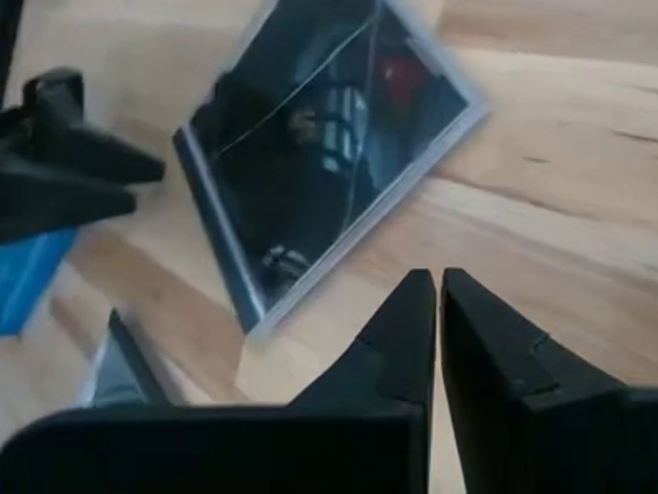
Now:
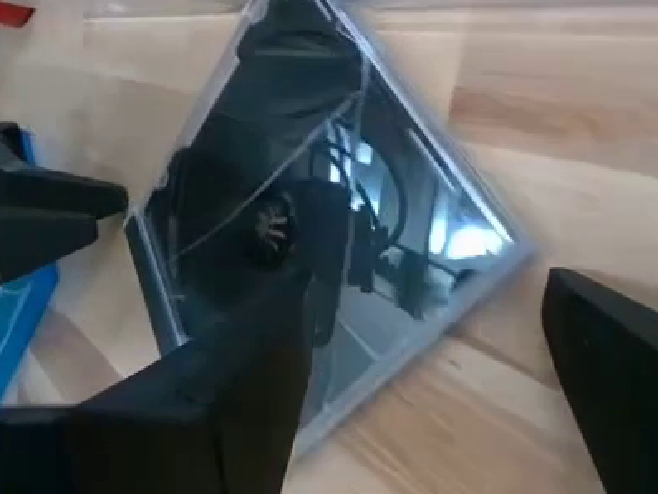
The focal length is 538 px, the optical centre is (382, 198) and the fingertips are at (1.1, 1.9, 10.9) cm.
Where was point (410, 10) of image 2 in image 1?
out of view
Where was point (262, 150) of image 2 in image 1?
[293, 67]
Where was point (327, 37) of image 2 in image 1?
out of view
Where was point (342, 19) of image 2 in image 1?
out of view
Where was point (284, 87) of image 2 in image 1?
[314, 17]
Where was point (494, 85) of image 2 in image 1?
[473, 9]
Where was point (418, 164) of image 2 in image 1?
[415, 65]
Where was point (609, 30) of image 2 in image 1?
out of view
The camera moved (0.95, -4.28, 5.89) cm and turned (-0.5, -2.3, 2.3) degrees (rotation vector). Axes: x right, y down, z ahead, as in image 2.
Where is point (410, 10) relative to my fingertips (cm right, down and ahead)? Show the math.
Match in image 1: out of view, so can't triangulate
Depth ~ 14.5 cm
Right of the camera = (x - centre x) * depth / focal length = (410 - 382) * 14.5 / 538 = 0.8 cm
Down from the camera = (y - centre y) * depth / focal length = (10 - 198) * 14.5 / 538 = -5.1 cm
From the fingertips = (right, down, depth) - fingertips = (0.8, -5.1, 14.5) - (1.1, 1.9, 10.9) = (-0.3, -7.0, 3.6) cm
Between the fingers? no
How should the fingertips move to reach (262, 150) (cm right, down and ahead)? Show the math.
Match in image 1: (293, 67)
Lens distortion: small
With the camera's turn undone = (293, 67) rotated by (0.5, 2.3, -2.3) degrees = (310, 66)
Shift in y = 66 - 150 = -84 px
Pixels from centre = 66 - 198 = -132 px
Depth = (focal length * move down - pixels from centre * move ahead) / shift = (538 * (-4.28) - (-132) * 5.89) / (-84) = (-2302.64 - (-777.48)) / (-84) = -1525.16 / (-84) = 18.2 cm
Right of the camera = (x - centre x) * depth / focal length = (262 - 382) * 18.2 / 538 = -4.1 cm
Down from the camera = (y - centre y) * depth / focal length = (150 - 198) * 18.2 / 538 = -1.6 cm
From the fingertips = (right, down, depth) - fingertips = (-4.1, -1.6, 18.2) - (1.1, 1.9, 10.9) = (-5.2, -3.5, 7.3) cm
Between the fingers? no
